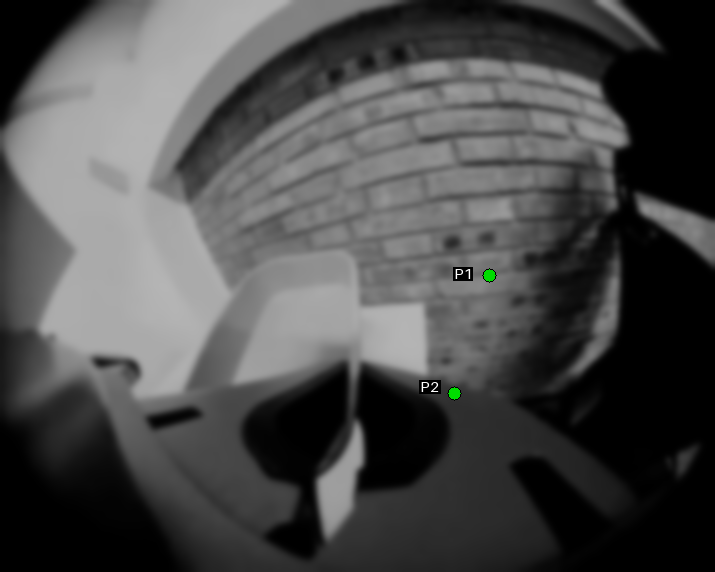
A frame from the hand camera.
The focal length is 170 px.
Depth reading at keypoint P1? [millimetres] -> 335 millimeters
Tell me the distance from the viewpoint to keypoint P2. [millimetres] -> 58 millimeters
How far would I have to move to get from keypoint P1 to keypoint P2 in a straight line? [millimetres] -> 391 millimeters
